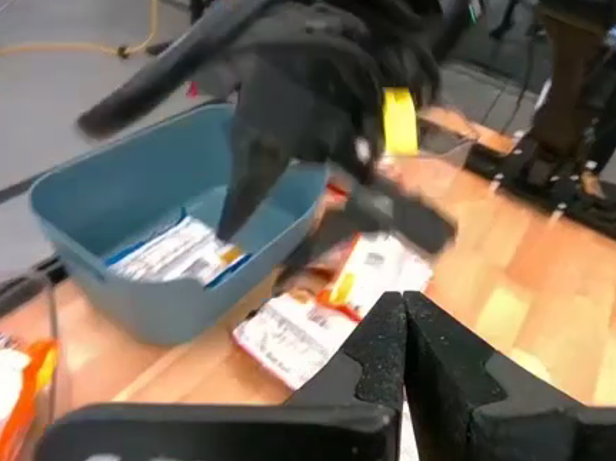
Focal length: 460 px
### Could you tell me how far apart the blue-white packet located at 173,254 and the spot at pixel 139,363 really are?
118 mm.

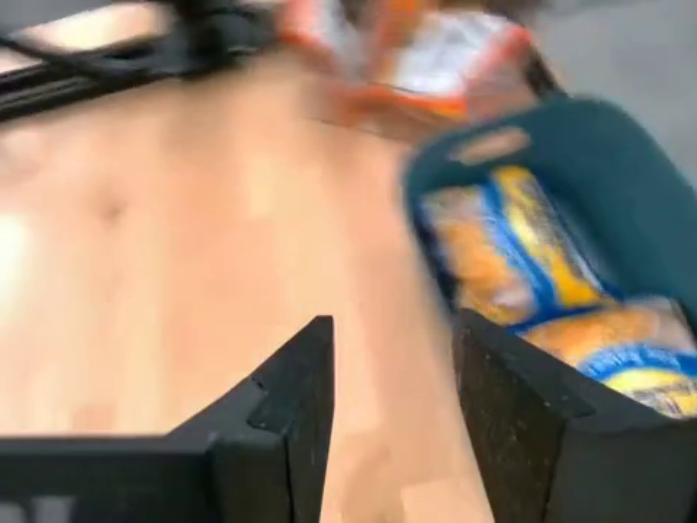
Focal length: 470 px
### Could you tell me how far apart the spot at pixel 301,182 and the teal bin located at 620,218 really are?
300 mm.

